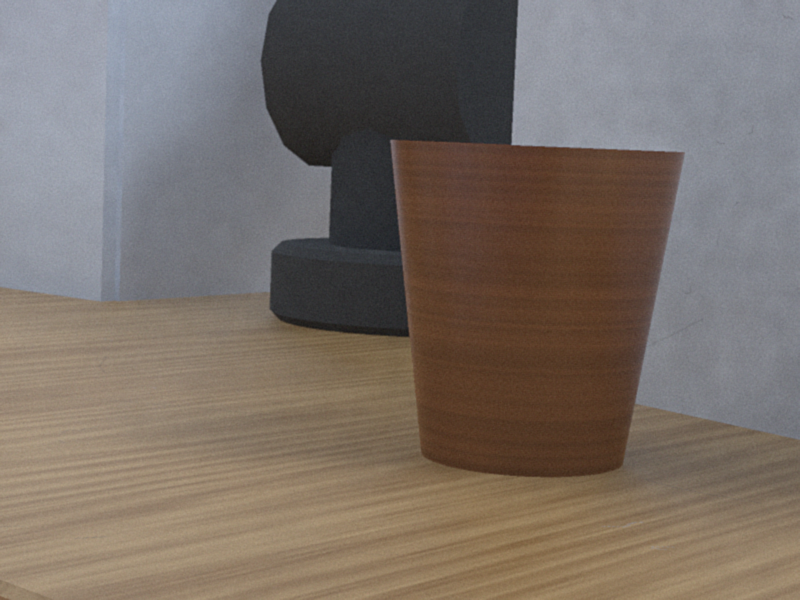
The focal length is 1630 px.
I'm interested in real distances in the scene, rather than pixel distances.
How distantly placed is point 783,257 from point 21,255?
0.46 metres

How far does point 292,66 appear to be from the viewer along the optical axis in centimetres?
72.6

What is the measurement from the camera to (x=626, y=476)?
1.373ft

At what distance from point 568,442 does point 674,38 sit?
0.17 metres

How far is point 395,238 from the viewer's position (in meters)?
0.72

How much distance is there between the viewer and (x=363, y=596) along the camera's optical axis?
0.980ft

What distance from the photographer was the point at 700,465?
43.7cm

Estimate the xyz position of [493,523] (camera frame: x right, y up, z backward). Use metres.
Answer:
(0.021, -0.049, -0.360)

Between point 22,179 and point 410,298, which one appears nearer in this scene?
point 410,298

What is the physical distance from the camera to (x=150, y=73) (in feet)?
2.62

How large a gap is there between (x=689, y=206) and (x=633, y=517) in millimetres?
171

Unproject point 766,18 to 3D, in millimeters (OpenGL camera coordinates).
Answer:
(110, 85, -491)

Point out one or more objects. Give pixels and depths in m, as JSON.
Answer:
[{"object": "cup", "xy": [530, 298], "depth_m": 0.402}]

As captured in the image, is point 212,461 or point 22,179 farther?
point 22,179

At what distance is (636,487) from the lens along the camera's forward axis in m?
0.41

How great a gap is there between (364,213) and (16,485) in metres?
0.36

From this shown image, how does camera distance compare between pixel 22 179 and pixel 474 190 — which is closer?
pixel 474 190

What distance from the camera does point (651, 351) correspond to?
0.53 metres
